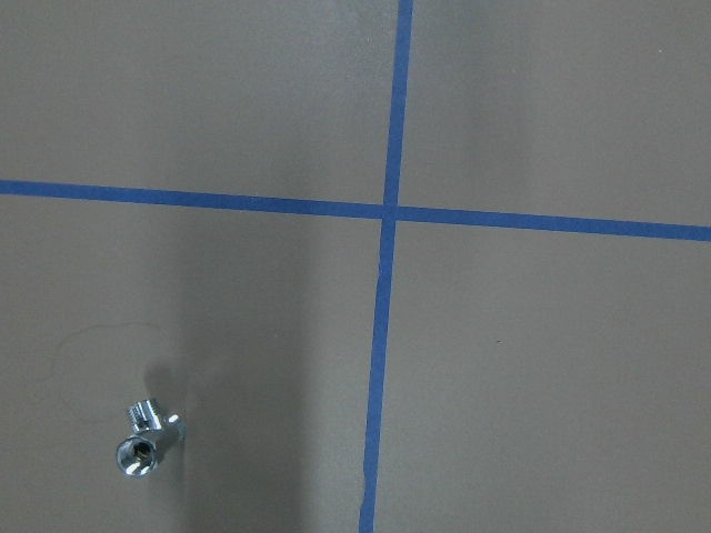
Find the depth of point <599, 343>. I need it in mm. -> 364mm
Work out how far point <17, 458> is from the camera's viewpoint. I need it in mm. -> 368mm
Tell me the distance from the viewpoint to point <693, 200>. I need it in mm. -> 362mm
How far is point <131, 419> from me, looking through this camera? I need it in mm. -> 334mm
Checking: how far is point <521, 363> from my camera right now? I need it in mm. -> 365mm
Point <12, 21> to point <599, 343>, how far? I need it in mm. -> 476mm
